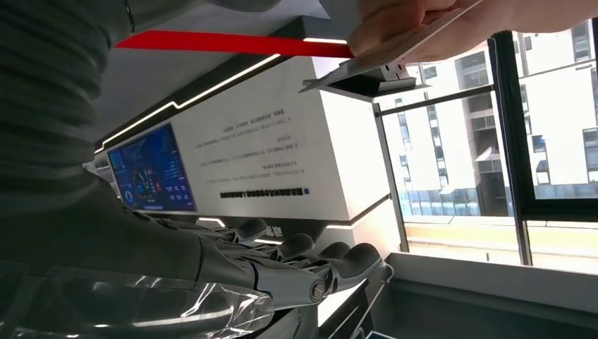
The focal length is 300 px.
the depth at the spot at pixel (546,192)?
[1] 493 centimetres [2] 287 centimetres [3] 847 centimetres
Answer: [2]
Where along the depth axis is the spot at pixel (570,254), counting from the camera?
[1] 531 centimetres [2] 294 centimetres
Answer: [2]
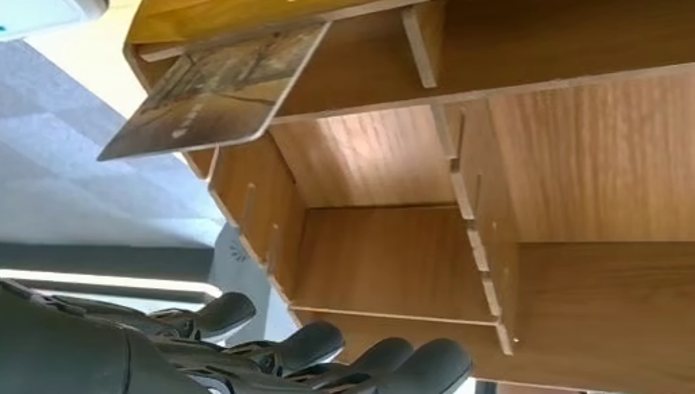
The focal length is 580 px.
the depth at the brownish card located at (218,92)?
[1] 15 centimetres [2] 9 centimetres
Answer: [1]
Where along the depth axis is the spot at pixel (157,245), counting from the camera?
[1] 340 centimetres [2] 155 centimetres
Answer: [1]
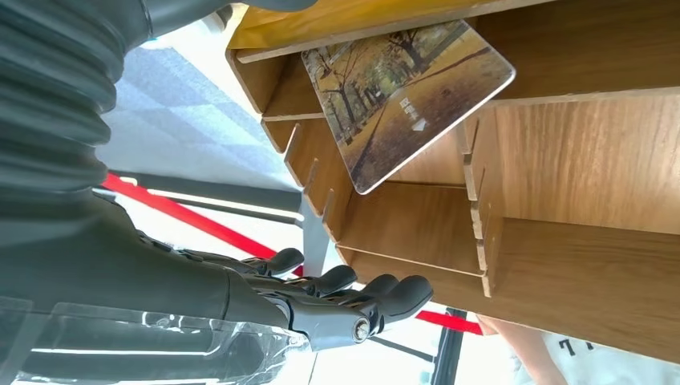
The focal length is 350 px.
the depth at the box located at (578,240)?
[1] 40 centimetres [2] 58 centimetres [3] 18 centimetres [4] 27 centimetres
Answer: [3]
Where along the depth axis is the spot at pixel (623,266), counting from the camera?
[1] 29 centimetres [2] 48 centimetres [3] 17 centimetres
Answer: [3]
